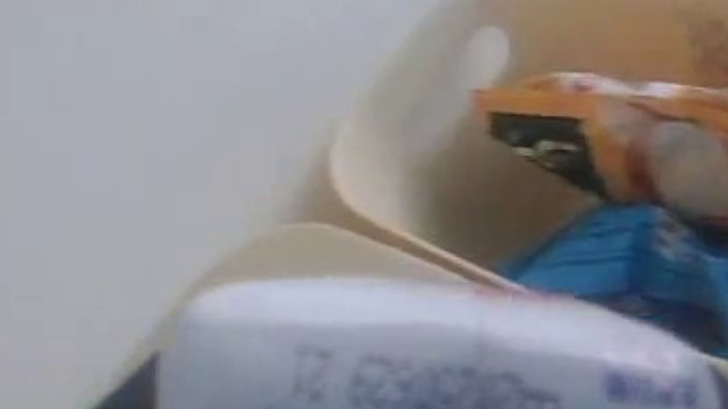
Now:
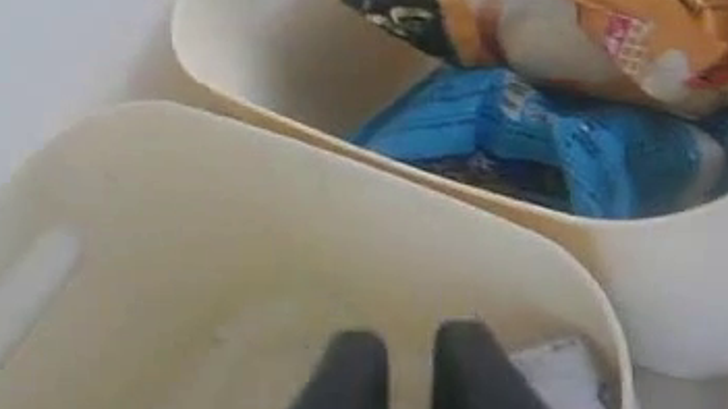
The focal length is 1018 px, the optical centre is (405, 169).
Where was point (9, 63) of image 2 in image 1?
[182, 188]
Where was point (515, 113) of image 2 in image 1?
[668, 251]
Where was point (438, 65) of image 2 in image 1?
[590, 200]
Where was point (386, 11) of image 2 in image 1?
[534, 144]
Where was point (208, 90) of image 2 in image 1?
[362, 217]
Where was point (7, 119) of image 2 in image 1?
[177, 240]
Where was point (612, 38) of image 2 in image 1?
out of view
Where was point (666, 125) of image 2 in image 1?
out of view
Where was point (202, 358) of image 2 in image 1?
out of view
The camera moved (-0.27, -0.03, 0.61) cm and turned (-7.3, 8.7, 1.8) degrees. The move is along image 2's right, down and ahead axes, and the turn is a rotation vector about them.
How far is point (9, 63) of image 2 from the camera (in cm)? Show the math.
In image 1: (182, 188)
Lens distortion: small
Without the rotation = (182, 188) rotated by (7.3, -8.7, -1.8) degrees = (10, 65)
Parallax in y = 65 - 63 = 2 px, too small to triangulate
Depth ~ 35.6 cm
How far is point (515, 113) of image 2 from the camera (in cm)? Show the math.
In image 1: (668, 251)
Lens distortion: small
Without the rotation = (668, 251) rotated by (7.3, -8.7, -1.8) degrees = (508, 115)
Parallax in x = 508 - 515 = -7 px, too small to triangulate
Depth ~ 35.3 cm
